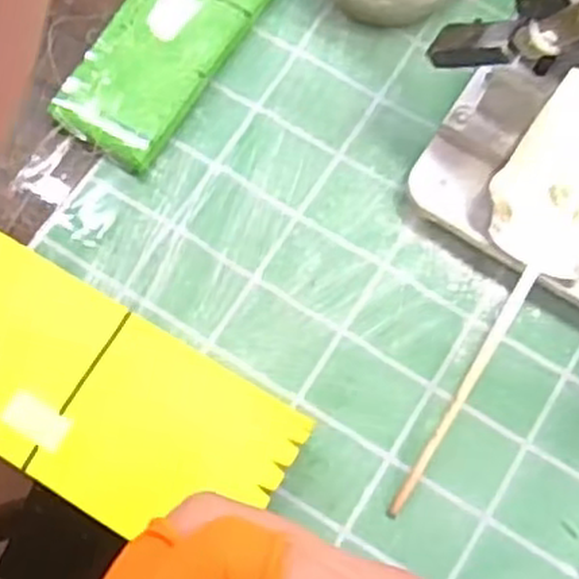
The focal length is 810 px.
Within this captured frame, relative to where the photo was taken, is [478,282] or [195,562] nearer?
[195,562]

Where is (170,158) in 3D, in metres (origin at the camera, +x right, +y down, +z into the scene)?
(-0.059, -0.064, 0.401)

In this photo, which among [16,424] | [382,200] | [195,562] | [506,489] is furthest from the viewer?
[382,200]

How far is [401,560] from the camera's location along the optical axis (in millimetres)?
348

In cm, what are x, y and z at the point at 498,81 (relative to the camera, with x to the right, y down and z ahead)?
(8.9, -8.8, 36.7)

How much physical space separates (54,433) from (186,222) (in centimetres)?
12.0

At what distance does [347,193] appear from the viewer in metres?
0.40

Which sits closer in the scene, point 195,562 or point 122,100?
point 195,562

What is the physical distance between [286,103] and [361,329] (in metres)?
0.12

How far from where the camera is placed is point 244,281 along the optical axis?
1.258 ft

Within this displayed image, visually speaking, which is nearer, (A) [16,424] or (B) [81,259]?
(A) [16,424]

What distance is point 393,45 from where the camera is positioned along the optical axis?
17.16 inches

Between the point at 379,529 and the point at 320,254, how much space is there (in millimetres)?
129

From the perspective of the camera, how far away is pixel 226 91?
41.5 cm

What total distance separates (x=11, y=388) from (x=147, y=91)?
16.2 cm

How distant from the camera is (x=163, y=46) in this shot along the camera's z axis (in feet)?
1.34

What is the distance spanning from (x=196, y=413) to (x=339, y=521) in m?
0.08

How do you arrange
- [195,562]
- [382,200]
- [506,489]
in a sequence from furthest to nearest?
[382,200]
[506,489]
[195,562]

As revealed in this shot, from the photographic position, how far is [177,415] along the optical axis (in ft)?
1.11

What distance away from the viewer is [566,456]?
37.2cm

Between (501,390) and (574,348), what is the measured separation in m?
0.04

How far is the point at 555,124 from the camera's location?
1.289 feet

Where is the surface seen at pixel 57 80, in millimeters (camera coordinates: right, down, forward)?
(-115, -103, 401)
